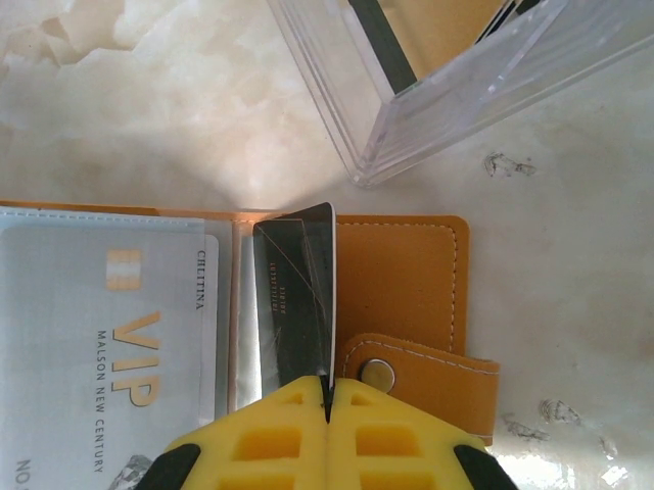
- point (319,325) camera distance: 9.1 cm
- lens-to-black credit card at pixel (297,296) distance: 9.7 cm
- Euclidean distance the black credit card at pixel (297,296) to the pale VIP credit card at pixel (124,327): 4.6 cm
- depth to the orange-brown card holder at pixel (399,277): 12.1 cm
- more distant of point (436,359) / point (463,210): point (463,210)
- the pale VIP credit card at pixel (124,327) range from camera: 10.3 cm
